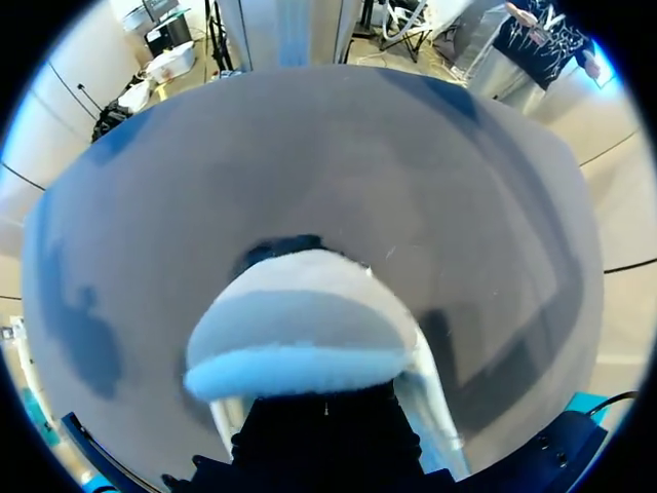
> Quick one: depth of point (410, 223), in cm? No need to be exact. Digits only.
16
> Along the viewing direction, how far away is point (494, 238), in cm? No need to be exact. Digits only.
16
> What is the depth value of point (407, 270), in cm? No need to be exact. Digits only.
15
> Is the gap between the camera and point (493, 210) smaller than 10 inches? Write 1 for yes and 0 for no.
1
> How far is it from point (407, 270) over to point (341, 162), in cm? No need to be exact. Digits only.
10
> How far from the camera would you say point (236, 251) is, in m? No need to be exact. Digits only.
0.15
